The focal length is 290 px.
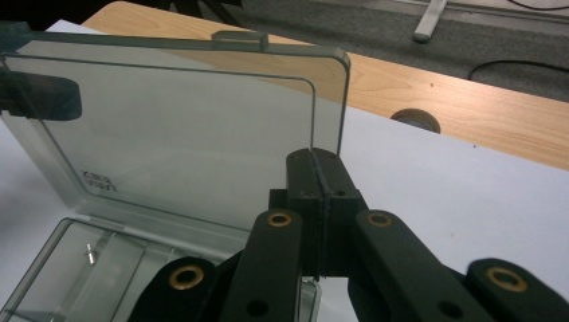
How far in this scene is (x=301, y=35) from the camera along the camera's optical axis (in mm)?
1356

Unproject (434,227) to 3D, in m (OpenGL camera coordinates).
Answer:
(0.115, -0.051, -0.223)

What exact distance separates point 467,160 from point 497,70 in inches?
44.55

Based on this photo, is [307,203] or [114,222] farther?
[114,222]

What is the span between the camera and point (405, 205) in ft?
0.768

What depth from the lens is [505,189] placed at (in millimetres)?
231

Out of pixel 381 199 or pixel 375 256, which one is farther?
pixel 381 199

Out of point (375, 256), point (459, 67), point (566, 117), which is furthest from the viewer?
point (459, 67)

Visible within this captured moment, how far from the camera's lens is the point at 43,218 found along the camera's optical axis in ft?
0.887

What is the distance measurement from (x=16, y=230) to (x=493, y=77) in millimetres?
1373

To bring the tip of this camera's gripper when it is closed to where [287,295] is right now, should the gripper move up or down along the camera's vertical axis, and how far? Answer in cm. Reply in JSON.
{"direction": "down", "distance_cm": 1.6}

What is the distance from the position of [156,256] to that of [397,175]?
0.686 feet

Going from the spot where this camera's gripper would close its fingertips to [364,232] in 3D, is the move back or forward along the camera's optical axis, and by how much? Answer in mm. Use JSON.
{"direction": "back", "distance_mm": 44}

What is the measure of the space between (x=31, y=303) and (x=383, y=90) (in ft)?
1.202

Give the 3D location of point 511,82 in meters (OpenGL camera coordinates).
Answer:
(0.840, 0.288, -1.065)

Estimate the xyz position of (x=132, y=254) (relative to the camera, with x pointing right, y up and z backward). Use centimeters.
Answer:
(-12.1, -7.5, -23.2)

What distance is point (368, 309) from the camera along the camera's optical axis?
2.65 inches

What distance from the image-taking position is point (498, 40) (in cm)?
118.1

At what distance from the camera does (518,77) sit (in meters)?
1.073

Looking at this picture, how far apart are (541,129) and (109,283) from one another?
15.90 inches

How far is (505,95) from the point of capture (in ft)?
0.991

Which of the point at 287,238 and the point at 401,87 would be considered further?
the point at 401,87

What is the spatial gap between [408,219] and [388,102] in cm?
14.1

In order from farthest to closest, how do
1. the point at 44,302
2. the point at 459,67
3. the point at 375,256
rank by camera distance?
the point at 459,67 → the point at 44,302 → the point at 375,256

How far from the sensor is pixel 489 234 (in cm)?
21.5

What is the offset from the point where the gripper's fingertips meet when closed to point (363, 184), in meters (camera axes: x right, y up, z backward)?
(0.058, -0.014, -0.136)

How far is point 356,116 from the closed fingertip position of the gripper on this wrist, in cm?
19.3
